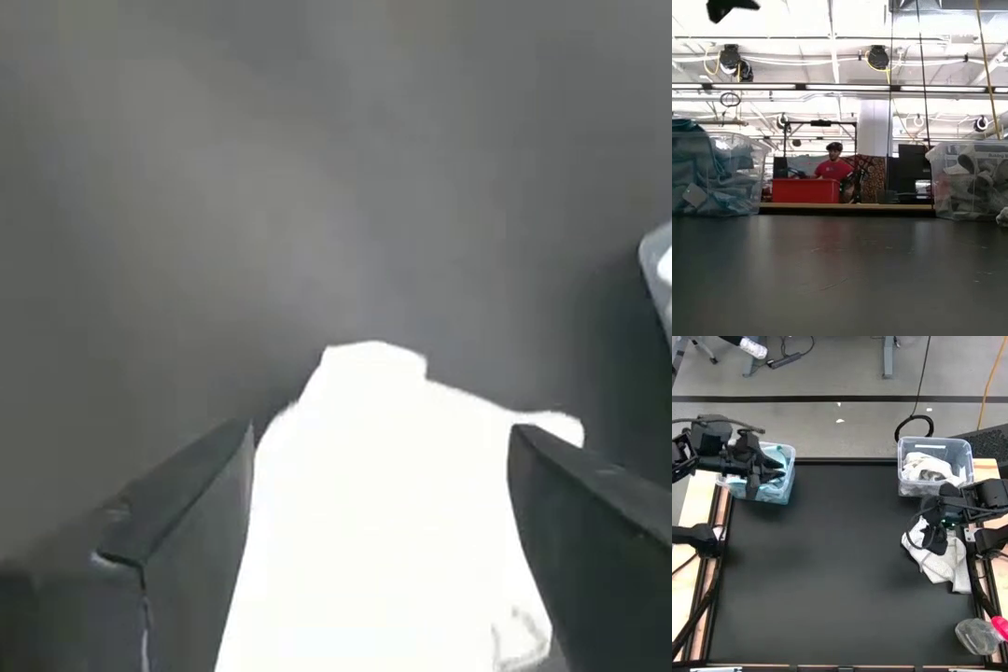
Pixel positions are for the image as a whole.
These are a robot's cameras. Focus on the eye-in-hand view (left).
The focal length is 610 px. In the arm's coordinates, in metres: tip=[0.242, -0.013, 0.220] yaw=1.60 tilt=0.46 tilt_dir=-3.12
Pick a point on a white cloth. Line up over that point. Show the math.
White cloth: at (374, 505)
Going straight down, the gripper lands at: (349, 414)
Error right in the picture ≈ 0.013 m
Error up in the picture ≈ -0.045 m
Picture right, in the arm's axes = (cos(yaw), sin(yaw)) = (cos(1.60), sin(1.60)) = (-0.029, 1.000)
Picture up, in the arm's axes = (-sin(yaw), cos(yaw)) = (-1.000, -0.029)
Move = error right × picture right + error up × picture up = 0.013 × (-0.029, 1.000) + (-0.045) × (-1.000, -0.029) = (0.045, 0.014) m
Target = tip + move = (0.242, -0.013) + (0.045, 0.014) = (0.287, 0.001) m
Length of the move = √(0.045² + 0.014²) = 0.047 m
Lined up already (within 0.02 m)? 0.047 ≥ 0.02, so no
